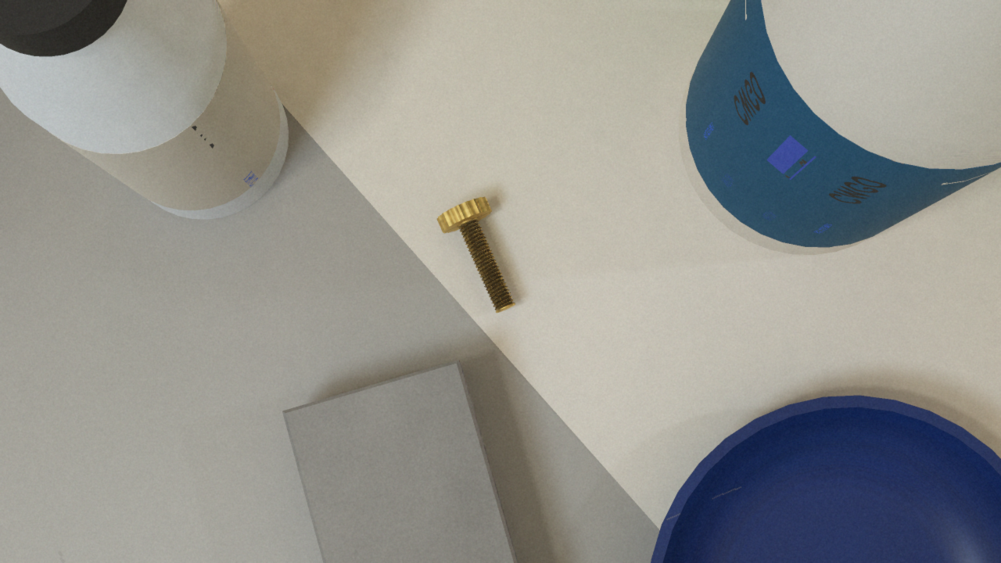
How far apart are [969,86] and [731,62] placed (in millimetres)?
74

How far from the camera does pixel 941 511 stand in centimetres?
35.2

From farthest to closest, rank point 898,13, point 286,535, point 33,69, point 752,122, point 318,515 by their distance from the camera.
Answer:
point 286,535
point 318,515
point 752,122
point 33,69
point 898,13

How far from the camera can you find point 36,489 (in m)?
0.359

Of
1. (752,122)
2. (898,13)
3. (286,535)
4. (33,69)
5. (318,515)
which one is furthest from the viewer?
(286,535)

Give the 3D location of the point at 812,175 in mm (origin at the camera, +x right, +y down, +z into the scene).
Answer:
(65, -22, 282)

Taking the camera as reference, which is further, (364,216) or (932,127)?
(364,216)

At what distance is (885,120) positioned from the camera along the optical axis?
0.761 feet

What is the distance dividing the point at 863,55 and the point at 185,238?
206 millimetres

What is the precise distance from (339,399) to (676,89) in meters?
0.127

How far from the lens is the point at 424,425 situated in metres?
0.333

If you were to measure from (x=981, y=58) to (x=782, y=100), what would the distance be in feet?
0.168

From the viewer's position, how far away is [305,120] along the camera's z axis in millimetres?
370

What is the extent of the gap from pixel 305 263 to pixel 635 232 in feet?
0.296

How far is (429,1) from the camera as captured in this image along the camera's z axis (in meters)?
0.374

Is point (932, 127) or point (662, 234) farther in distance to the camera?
point (662, 234)

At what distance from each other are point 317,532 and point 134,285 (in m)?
0.089

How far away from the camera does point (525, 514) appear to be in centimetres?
35.8

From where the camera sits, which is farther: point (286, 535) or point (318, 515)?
point (286, 535)

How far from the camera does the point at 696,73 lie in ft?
1.126

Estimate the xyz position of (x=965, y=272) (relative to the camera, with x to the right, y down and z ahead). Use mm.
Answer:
(126, -2, 366)

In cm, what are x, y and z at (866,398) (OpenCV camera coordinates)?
(9.3, 3.0, 34.1)

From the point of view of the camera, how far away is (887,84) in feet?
0.741
